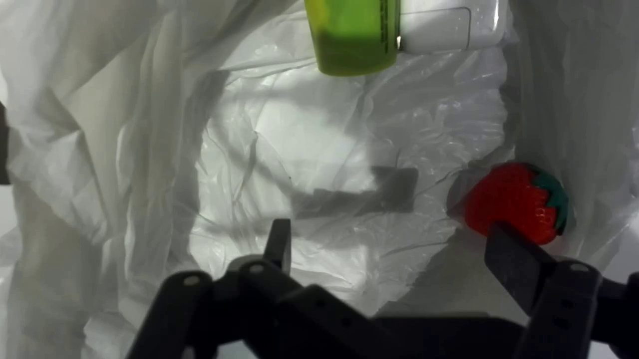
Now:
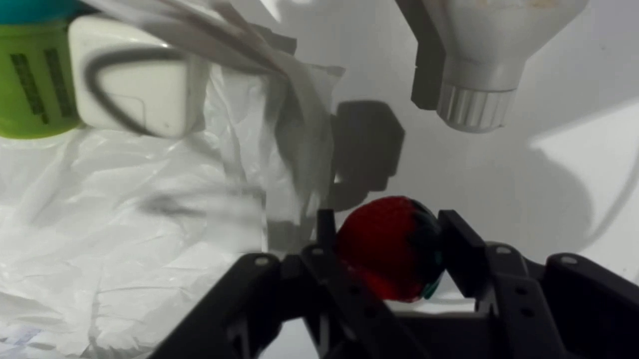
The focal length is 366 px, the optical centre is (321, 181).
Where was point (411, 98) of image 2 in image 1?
out of view
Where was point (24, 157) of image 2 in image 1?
[323, 121]
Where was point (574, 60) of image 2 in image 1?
out of view
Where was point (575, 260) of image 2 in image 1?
on the gripper
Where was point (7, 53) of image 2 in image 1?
out of view
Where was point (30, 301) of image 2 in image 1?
[319, 274]
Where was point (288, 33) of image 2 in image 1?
out of view
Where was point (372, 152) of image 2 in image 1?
out of view
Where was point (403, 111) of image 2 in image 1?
out of view
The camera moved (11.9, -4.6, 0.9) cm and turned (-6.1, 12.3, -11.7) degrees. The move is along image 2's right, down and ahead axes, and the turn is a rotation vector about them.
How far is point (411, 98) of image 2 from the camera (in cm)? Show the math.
Same point in image 1: out of view, so can't triangulate
Depth by eye ~ 18.8 cm
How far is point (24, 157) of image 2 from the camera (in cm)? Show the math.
Same point in image 1: (323, 121)
Lens distortion: small
With the camera's turn undone = (323, 121) rotated by (6.1, -12.3, 11.7) degrees = (260, 72)
Parallax in x = 260 - 24 = 236 px
Pixels from centre = 260 - 321 = -61 px
Depth = (focal length * move right - pixels from centre * move ahead) / parallax = (366 * 11.9 - (-61) * 0.9) / 236 = (4355.4 - (-54.9)) / 236 = 4410.3 / 236 = 18.7 cm
